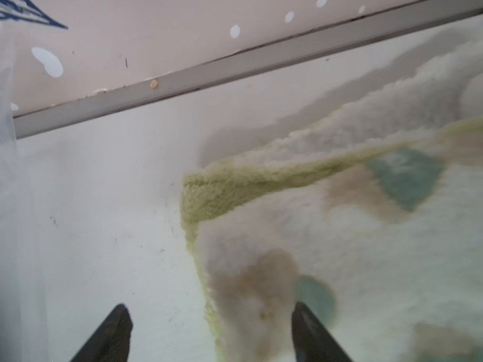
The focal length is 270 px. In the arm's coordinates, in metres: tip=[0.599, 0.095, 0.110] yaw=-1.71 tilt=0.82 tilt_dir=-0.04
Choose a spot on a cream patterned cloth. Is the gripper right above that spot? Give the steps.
Cream patterned cloth: at (442, 260)
Spot straight below the gripper: (214, 307)
Offset right in the image ≈ 0.098 m
Offset up in the image ≈ 0.019 m
Image right, in the arm's axes = (cos(yaw), sin(yaw)) = (cos(-1.71), sin(-1.71)) = (-0.139, -0.990)
Image up, in the arm's axes = (-sin(yaw), cos(yaw)) = (0.990, -0.139)
Move = offset right × image right + offset up × image up = 0.098 × (-0.139, -0.990) + 0.019 × (0.990, -0.139) = (0.005, -0.100) m
Target = tip + move = (0.599, 0.095) + (0.005, -0.100) = (0.604, -0.005) m
Distance to move = √(0.005² + (-0.100)²) = 0.100 m
Lined up (within 0.02 m)? 0.100 ≥ 0.02, so no
